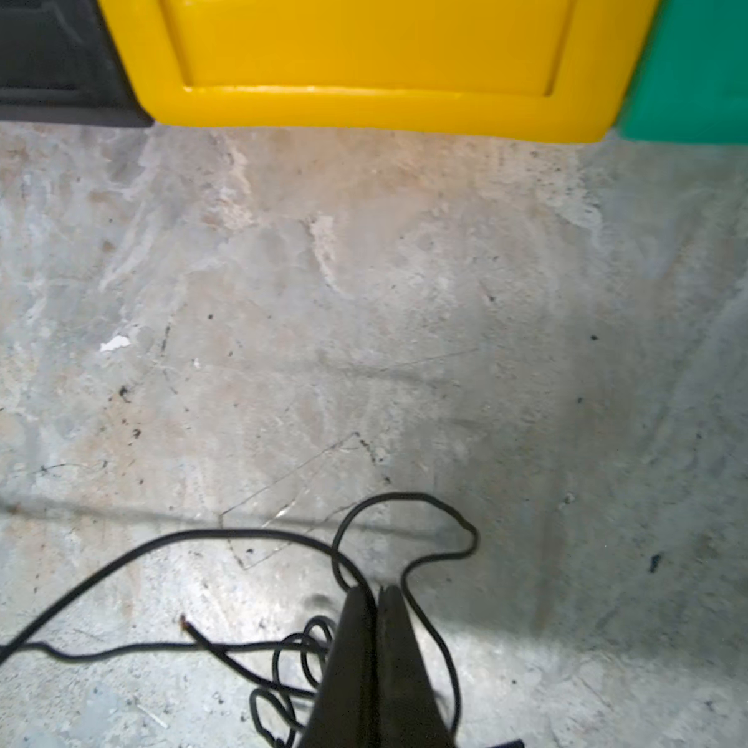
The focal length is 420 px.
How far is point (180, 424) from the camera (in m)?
0.141
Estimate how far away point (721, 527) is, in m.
0.115
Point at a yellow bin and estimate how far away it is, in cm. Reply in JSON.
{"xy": [515, 68], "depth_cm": 9.3}
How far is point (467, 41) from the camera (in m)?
0.092
